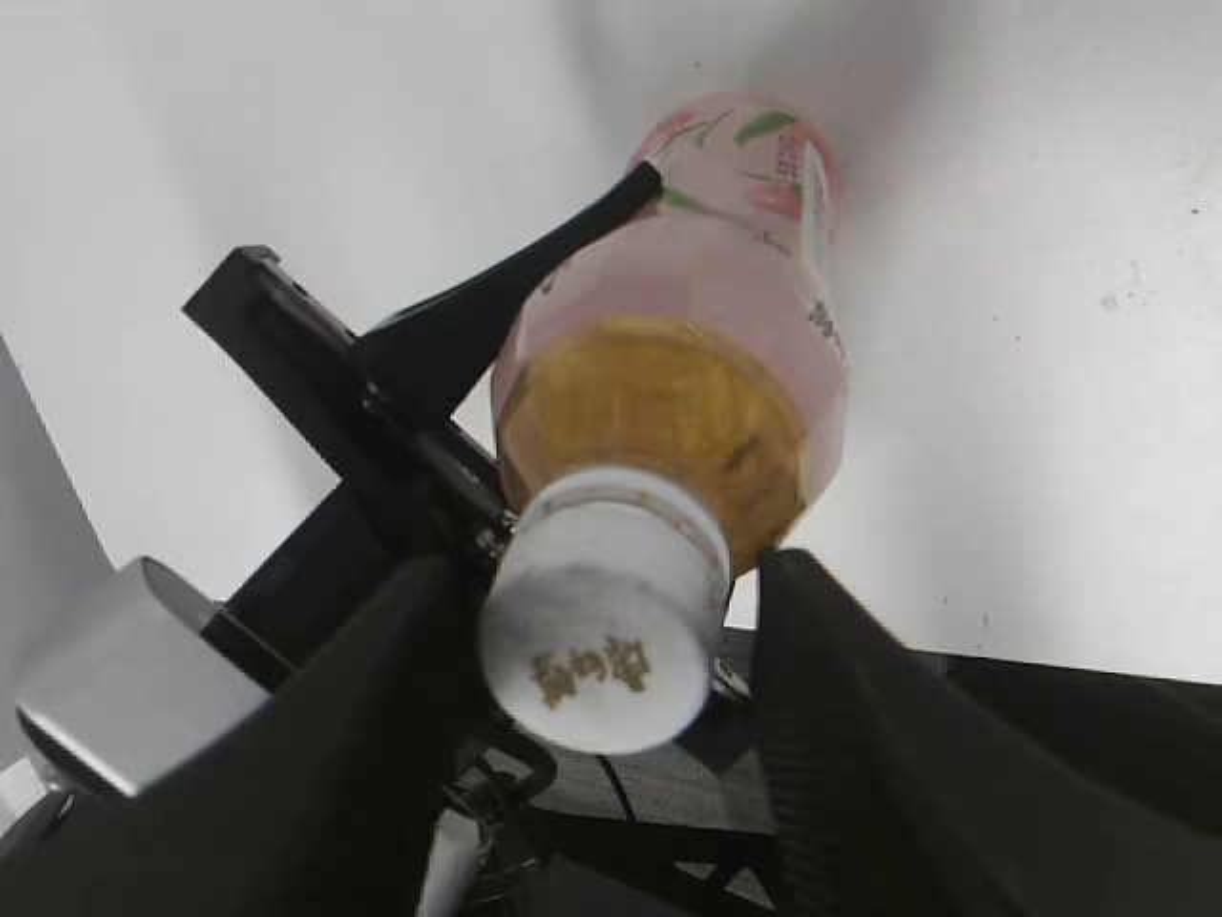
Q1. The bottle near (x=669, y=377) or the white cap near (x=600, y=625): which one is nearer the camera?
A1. white cap

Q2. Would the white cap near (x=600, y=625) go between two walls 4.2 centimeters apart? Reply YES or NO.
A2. YES.

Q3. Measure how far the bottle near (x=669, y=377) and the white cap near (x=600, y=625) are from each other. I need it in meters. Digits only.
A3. 0.039

